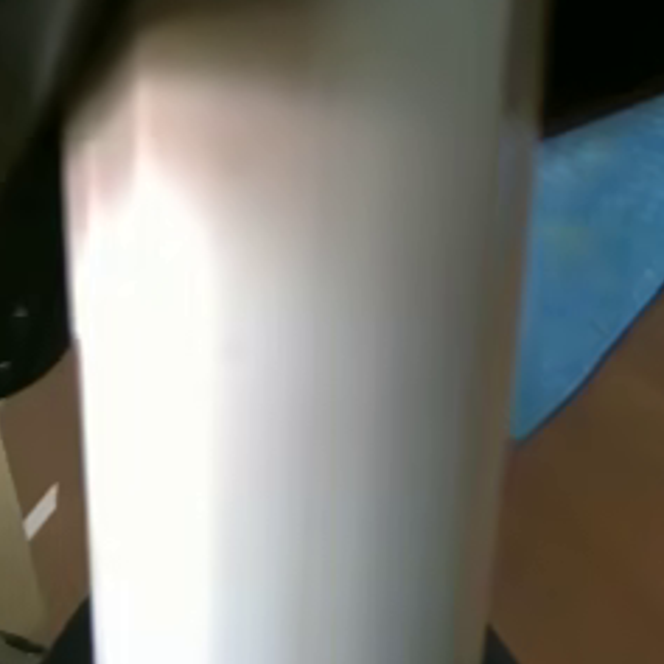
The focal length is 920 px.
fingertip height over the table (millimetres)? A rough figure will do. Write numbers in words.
three hundred seven millimetres

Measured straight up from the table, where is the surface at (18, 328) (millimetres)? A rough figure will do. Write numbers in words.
three hundred three millimetres

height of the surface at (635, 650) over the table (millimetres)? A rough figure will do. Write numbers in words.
zero millimetres

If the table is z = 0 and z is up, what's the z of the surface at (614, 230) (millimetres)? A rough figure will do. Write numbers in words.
zero millimetres

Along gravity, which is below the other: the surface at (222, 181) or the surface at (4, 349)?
the surface at (4, 349)

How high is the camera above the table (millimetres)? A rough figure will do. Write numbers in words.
three hundred seventy-seven millimetres

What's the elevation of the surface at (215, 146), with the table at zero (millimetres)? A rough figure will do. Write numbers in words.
three hundred fifty-seven millimetres

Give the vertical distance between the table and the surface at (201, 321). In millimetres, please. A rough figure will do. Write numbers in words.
three hundred fifty-one millimetres

